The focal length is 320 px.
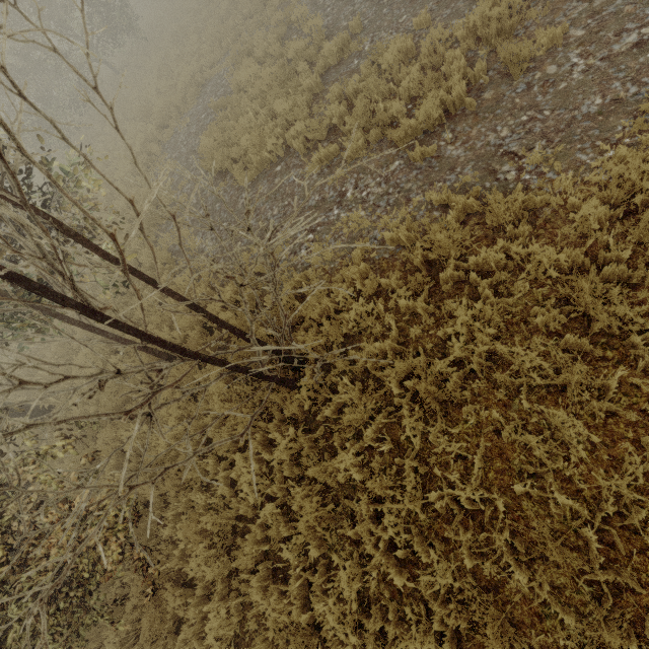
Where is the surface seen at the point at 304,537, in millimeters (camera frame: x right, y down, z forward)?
(-261, 2821, 4289)

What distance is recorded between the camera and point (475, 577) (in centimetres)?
357

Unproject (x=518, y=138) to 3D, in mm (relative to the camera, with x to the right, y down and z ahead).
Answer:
(3179, -3046, 5312)

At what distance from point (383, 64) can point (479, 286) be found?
5734 millimetres

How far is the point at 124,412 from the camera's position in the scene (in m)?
2.82

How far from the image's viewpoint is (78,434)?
839 cm

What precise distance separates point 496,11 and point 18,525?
10.7 m

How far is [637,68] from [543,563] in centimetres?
675

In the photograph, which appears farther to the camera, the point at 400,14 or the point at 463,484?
the point at 400,14

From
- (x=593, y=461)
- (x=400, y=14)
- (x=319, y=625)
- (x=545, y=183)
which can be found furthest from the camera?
(x=400, y=14)

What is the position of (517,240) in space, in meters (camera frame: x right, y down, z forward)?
(2.80, -1.21, 4.70)

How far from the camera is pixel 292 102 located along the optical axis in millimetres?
9023

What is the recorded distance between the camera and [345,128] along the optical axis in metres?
7.45

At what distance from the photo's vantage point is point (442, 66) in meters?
6.47

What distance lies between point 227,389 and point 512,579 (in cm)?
489

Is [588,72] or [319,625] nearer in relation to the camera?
[319,625]

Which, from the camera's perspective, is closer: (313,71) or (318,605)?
(318,605)

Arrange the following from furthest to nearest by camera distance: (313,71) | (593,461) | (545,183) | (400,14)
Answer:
(313,71)
(400,14)
(545,183)
(593,461)

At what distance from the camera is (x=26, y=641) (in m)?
2.49

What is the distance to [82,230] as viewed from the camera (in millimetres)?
6715

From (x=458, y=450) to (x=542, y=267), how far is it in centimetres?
249

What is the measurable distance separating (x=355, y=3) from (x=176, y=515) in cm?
1440

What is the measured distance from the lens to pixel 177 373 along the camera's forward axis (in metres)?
6.67
